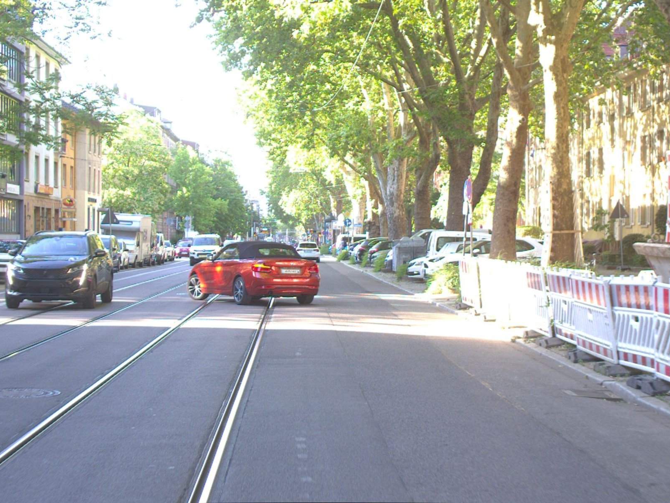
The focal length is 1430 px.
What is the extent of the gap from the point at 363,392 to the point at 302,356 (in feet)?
14.1

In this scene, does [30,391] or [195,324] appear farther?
[195,324]

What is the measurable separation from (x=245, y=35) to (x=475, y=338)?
35.2 meters

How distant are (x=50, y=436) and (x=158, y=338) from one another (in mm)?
10149

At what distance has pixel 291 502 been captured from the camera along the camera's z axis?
27.0 feet

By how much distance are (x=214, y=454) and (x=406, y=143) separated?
67.9 metres

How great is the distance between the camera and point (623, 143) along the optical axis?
79.8m

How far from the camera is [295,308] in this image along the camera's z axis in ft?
99.0

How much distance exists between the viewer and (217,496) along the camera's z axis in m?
8.37

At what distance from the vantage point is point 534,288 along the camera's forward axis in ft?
76.6

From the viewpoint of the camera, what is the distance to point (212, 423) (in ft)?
38.1

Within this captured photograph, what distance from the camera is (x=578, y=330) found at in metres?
19.7

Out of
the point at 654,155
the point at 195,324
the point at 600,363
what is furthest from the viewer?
the point at 654,155

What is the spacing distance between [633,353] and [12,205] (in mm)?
64313

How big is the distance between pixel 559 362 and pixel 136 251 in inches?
2208

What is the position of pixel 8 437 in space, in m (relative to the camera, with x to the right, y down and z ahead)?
(-2.44, 1.38, 10.70)

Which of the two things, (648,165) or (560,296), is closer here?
(560,296)

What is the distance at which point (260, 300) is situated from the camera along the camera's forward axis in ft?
104

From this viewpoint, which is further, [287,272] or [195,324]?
[287,272]

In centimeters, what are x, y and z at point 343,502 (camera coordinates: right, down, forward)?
(5, 144, 828)

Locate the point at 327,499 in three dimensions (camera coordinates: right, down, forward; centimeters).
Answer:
(-4, 142, 830)

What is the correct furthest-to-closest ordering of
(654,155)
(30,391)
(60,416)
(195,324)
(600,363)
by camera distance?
(654,155), (195,324), (600,363), (30,391), (60,416)

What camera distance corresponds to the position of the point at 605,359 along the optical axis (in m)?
17.5
